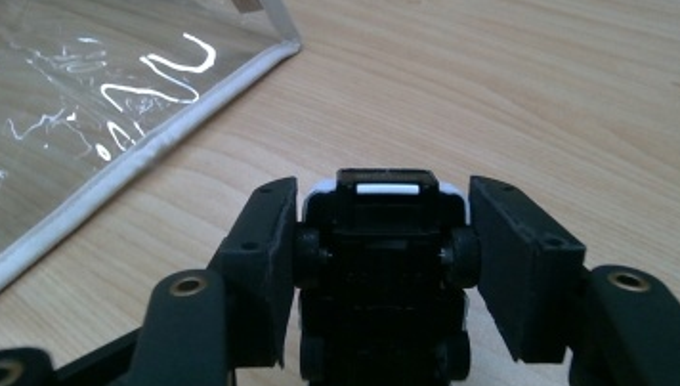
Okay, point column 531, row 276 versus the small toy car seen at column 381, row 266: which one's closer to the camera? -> Point column 531, row 276
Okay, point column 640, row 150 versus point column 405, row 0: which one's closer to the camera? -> Point column 640, row 150
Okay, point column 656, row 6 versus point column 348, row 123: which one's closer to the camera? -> Point column 348, row 123
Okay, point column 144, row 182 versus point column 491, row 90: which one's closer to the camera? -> Point column 144, row 182
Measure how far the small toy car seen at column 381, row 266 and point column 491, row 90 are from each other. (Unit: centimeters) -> 15.7 cm
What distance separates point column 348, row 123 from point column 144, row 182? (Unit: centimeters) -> 9.5 cm
